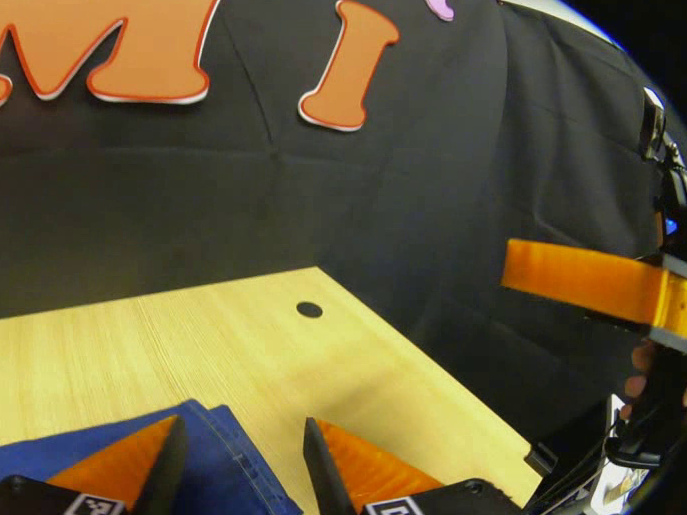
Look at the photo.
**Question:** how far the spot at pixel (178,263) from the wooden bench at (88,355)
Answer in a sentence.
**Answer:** As the crow flies, the spot at pixel (178,263) to the wooden bench at (88,355) is 10.1 inches.

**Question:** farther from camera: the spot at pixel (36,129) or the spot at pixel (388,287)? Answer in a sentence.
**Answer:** Between the spot at pixel (388,287) and the spot at pixel (36,129), the one that lies farther from the camera is the spot at pixel (388,287).

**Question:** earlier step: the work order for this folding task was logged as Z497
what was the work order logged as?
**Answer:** Z497

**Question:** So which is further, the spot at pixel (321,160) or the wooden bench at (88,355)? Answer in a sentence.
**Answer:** As for the spot at pixel (321,160) and the wooden bench at (88,355), the farther away is the spot at pixel (321,160).

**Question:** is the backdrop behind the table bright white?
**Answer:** no, it's black

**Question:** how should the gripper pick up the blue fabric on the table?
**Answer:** pinch it gently by a folded edge and lift slowly so it doesn't come unfolded.

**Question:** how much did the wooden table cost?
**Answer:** i can't tell the table's price from a photo.

